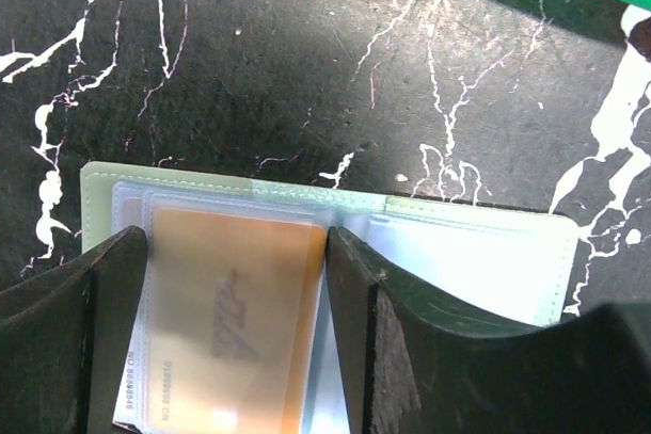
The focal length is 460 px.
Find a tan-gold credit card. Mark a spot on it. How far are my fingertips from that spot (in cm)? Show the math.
Where the fingertips would meet: at (232, 237), depth ≈ 14.9 cm
Tan-gold credit card: at (235, 266), depth ≈ 15.3 cm
Ahead = object depth − fingertip depth = 15.3 − 14.9 = 0.4 cm
Right of the fingertips ≈ 0.1 cm
Down from the fingertips ≈ 1.0 cm
Total distance = √(ahead² + right² + down²) = √(0.4² + 0.1² + 1.0²) = 1.1 cm
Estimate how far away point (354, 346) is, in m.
0.105
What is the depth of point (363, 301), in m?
0.095
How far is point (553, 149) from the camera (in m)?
0.136
